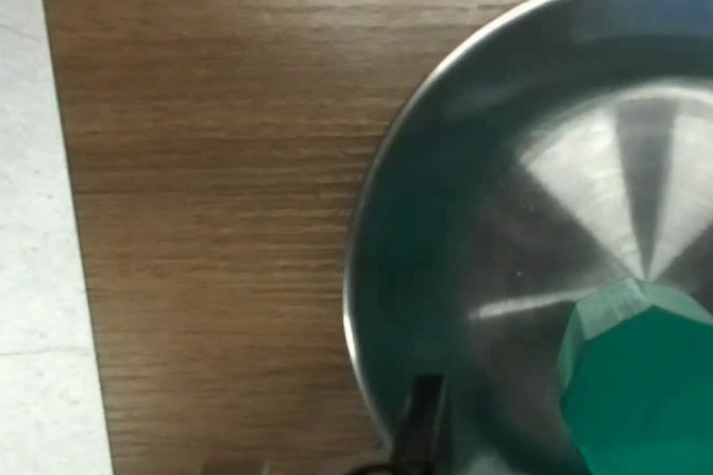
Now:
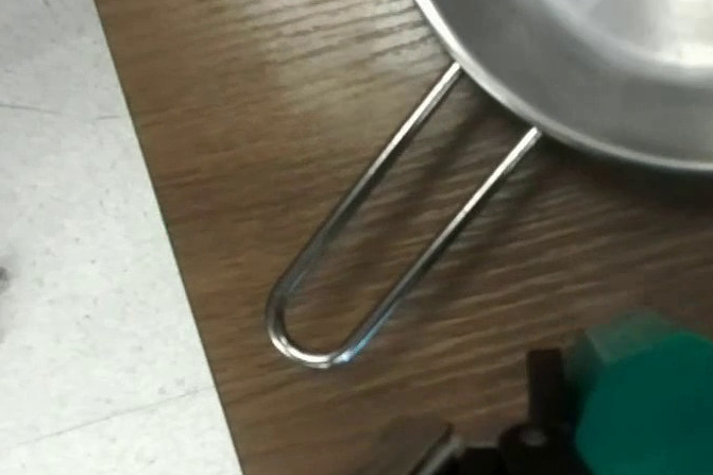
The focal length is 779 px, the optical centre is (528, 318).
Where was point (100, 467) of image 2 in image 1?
[23, 397]
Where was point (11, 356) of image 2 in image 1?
out of view
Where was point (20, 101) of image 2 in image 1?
[2, 20]
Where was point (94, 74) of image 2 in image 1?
hidden
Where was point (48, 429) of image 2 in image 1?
out of view
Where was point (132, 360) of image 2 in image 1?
[73, 301]
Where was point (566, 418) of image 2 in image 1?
on the gripper
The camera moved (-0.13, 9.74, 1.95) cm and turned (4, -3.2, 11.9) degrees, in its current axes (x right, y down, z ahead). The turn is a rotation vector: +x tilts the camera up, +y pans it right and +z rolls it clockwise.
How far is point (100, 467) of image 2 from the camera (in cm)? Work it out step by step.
In image 1: (23, 397)
Lens distortion: small
With the camera's turn undone = (23, 397) rotated by (-4, 3.2, -11.9) degrees = (108, 545)
Shift in y = 545 - 467 = 78 px
Pixels from centre = 545 - 318 = 227 px
Depth = (focal length · move down - pixels from centre · move ahead) / shift = (779 · 9.74 - 227 · 1.95) / 78 = (7587.46 - 442.65) / 78 = 7144.81 / 78 = 91.6 cm
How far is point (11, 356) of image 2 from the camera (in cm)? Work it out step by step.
In image 1: out of view, so can't triangulate
Estimated depth ≈ 89.3 cm
